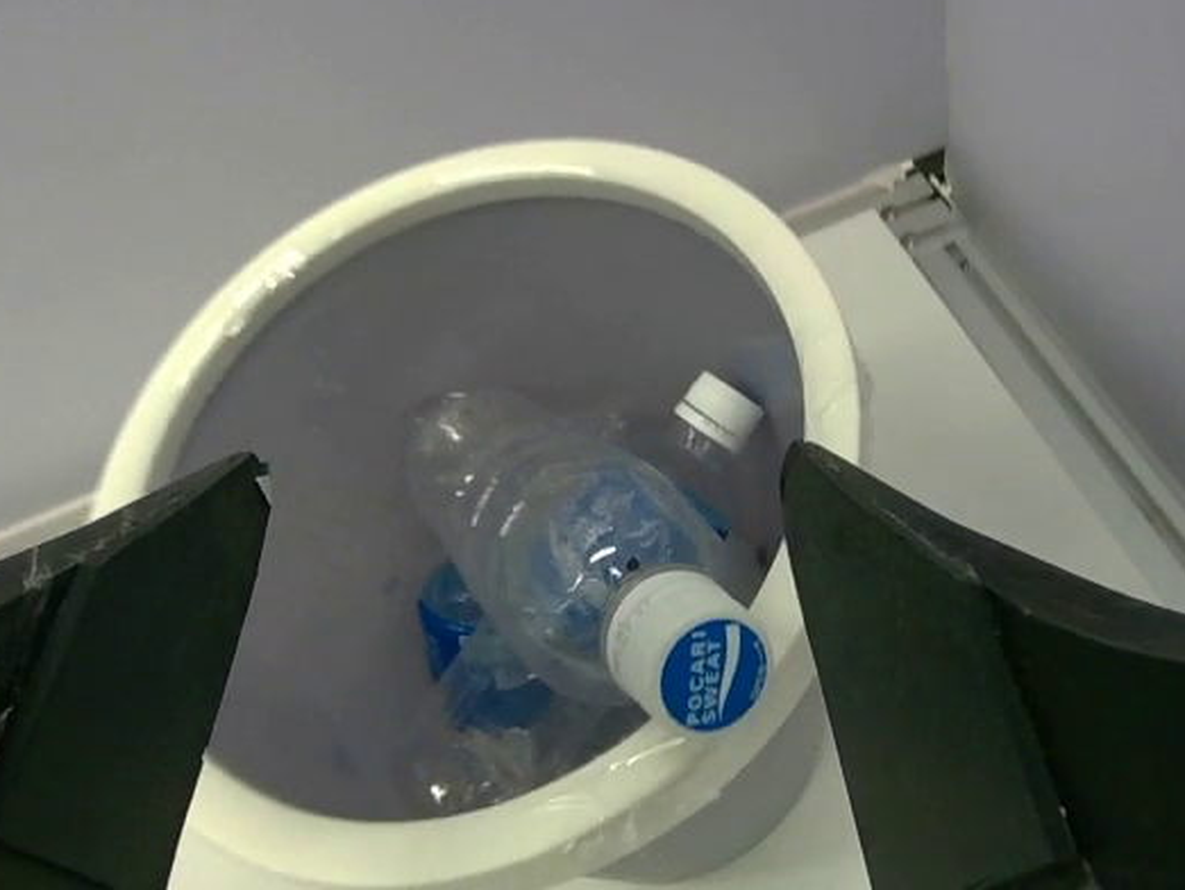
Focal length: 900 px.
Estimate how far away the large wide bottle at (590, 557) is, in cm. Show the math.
Real size ≈ 8.2 cm
Edge pixels: (499, 632), (675, 489)
Size in pixels = √((675 − 499)² + (632 − 489)²) = 227 px
Depth = focal length × real size ÷ size in pixels = 900 × 8.2 ÷ 227 = 32.5 cm
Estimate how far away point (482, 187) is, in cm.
32.8
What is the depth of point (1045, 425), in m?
0.507
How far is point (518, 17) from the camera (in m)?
0.481
